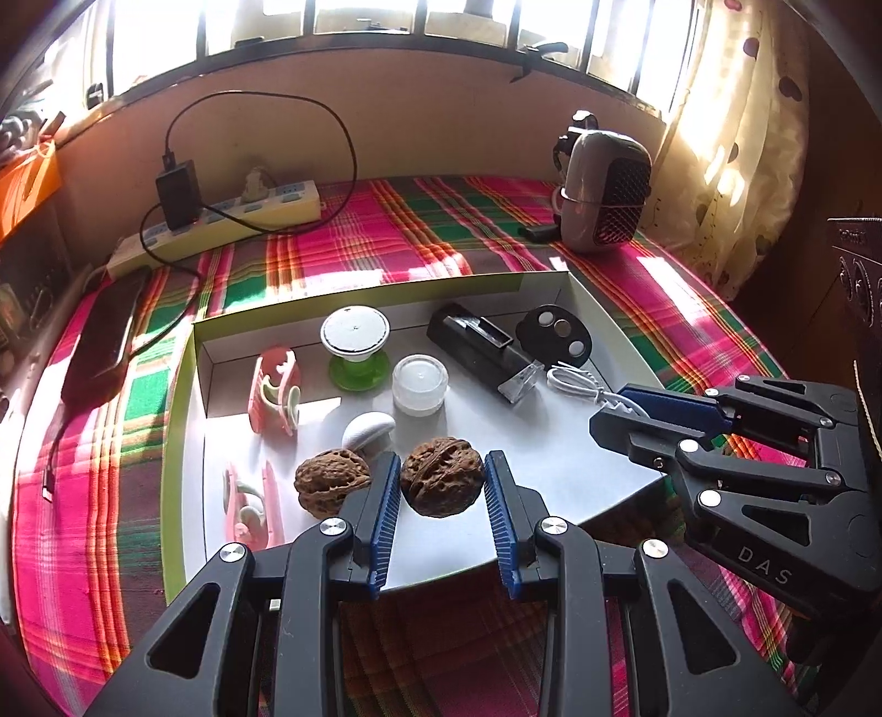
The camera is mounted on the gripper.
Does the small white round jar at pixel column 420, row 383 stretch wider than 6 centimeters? no
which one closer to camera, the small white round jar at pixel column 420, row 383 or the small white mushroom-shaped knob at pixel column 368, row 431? small white mushroom-shaped knob
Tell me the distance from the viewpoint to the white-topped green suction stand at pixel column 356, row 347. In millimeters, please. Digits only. 153
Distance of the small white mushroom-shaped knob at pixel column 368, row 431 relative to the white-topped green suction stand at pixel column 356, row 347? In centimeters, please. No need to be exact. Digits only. 4
